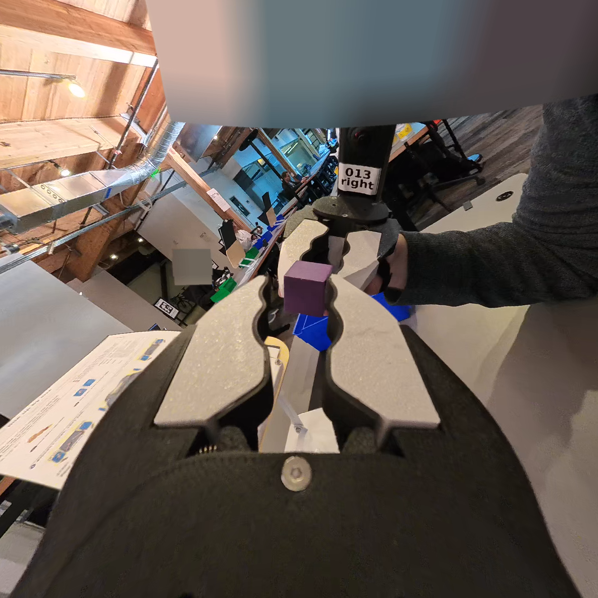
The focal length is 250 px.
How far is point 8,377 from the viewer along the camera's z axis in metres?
3.066

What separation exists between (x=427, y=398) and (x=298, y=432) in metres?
0.527

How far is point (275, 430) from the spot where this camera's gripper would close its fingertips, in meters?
0.581

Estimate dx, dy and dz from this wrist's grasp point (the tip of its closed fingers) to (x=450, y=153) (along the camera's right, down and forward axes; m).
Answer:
(1.239, -1.180, 1.913)

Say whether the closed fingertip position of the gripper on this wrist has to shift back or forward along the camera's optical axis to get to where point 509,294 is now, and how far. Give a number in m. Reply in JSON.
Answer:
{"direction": "forward", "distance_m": 0.200}

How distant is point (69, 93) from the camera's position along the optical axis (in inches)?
113.27

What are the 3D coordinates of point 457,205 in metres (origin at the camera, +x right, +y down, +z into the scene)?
(1.320, -0.779, 2.095)

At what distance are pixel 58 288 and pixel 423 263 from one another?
522.3 cm

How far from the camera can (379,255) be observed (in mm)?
186

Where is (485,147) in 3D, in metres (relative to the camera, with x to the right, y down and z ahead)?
(1.810, -1.474, 2.441)

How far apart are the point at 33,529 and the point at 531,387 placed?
4509 mm

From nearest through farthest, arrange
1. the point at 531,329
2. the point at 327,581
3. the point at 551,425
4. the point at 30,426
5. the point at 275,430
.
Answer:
the point at 327,581, the point at 551,425, the point at 531,329, the point at 30,426, the point at 275,430

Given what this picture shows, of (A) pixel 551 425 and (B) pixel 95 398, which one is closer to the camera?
(A) pixel 551 425

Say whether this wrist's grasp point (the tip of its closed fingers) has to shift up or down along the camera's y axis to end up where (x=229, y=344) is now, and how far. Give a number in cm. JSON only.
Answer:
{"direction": "down", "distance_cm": 2.6}

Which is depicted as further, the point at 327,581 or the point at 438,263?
the point at 438,263

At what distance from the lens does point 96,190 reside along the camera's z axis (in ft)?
10.401

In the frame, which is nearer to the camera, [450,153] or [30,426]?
[30,426]

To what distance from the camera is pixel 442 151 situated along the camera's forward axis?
2017 millimetres

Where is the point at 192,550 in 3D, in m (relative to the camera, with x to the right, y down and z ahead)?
(-0.017, 0.040, 0.040)

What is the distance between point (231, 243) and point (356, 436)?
9.756 ft

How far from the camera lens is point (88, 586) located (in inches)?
1.45

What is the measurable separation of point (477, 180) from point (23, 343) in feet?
18.065

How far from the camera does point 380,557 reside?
3.9 centimetres

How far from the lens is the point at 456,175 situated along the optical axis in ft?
7.711

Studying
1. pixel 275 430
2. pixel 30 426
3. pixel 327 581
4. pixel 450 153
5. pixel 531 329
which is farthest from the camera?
pixel 450 153

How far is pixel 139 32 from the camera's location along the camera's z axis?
9.346ft

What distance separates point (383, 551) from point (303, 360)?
71.6cm
